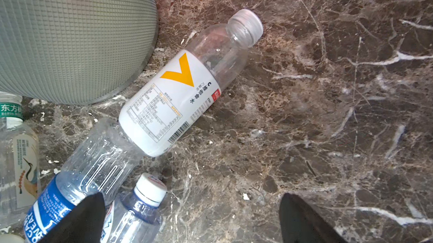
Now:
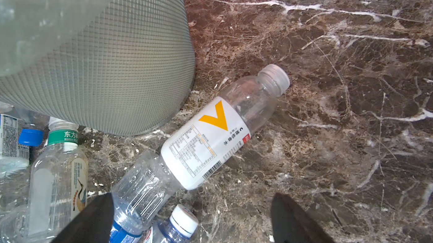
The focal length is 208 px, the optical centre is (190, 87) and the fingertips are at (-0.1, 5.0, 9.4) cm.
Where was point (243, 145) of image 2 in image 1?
[213, 102]
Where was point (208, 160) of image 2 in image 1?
[173, 121]
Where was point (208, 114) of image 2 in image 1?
[171, 70]
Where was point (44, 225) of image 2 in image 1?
out of view
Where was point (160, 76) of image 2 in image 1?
[114, 32]
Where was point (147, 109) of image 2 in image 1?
[102, 72]
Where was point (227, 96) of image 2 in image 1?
[195, 51]
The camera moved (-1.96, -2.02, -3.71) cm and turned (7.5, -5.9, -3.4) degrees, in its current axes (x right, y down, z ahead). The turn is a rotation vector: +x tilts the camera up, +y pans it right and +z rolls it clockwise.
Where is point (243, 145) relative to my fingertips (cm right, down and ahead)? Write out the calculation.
Same point in image 1: (213, 102)
Lens distortion: small, but non-square pixels can throw off triangulation
Depth ≈ 29.5 cm
Right of the camera ≈ 7.6 cm
Down from the camera ≈ 7.7 cm
From the fingertips = (right, down, depth) - fingertips = (7.6, 7.7, 29.5) - (-0.1, 5.0, 9.4) = (7.7, 2.7, 20.1) cm
Is that point where the fingertips would close? no
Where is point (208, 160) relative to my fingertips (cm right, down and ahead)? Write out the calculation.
Same point in image 1: (173, 121)
Lens distortion: small
Without the rotation = (173, 121) rotated by (-7.5, 5.9, 3.4) degrees = (191, 149)
Parallax in x = 191 - 208 = -17 px
Pixels from centre = 191 - 190 = 1 px
Depth = (focal length × move right - pixels from centre × move ahead) / parallax = (208 × (-1.96) - 1 × (-3.71)) / (-17) = (-407.68 - (-3.71)) / (-17) = -403.97 / (-17) = 23.8 cm
Right of the camera ≈ 2.1 cm
Down from the camera ≈ 7.8 cm
From the fingertips = (right, down, depth) - fingertips = (2.1, 7.8, 23.8) - (-0.1, 5.0, 9.4) = (2.2, 2.8, 14.4) cm
Is that point where the fingertips would close? no
